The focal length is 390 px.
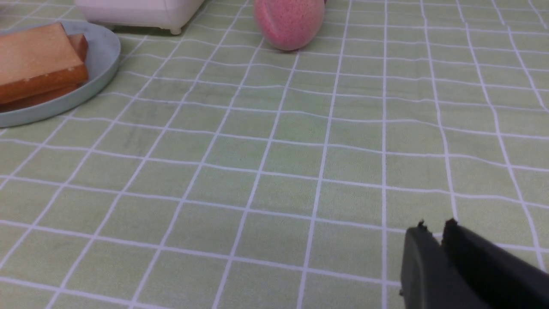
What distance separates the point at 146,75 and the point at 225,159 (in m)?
0.166

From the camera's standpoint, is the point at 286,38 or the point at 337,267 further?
the point at 286,38

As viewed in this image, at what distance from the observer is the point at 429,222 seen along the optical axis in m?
0.266

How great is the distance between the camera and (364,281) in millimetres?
235

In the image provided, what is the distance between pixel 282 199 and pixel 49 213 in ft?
0.554

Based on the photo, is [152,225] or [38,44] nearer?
[152,225]

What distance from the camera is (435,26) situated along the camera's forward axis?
1.550 ft

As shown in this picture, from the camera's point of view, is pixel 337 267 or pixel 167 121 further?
pixel 167 121

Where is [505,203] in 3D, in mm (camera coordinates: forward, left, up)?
(276, -157, -29)

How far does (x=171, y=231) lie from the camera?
0.268 metres

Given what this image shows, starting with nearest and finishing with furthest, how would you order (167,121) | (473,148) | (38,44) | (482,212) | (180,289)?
(180,289)
(482,212)
(473,148)
(167,121)
(38,44)

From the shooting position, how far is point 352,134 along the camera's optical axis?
1.100 ft

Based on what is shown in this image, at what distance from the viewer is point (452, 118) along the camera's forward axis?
347 mm

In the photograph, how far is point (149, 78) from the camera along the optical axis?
0.412 metres

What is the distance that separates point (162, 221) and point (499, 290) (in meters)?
0.233

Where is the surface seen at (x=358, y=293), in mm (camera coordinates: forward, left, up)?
(230, -45, -78)

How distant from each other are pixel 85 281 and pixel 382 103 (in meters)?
0.281

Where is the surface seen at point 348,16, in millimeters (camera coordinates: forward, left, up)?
(506, -85, 188)

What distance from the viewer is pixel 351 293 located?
0.756 ft

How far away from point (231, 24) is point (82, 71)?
20.0 centimetres

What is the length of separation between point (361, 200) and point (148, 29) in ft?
1.214

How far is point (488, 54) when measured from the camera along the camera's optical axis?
42.1 cm

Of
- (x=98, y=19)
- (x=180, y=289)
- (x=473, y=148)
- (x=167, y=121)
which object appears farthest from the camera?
(x=98, y=19)
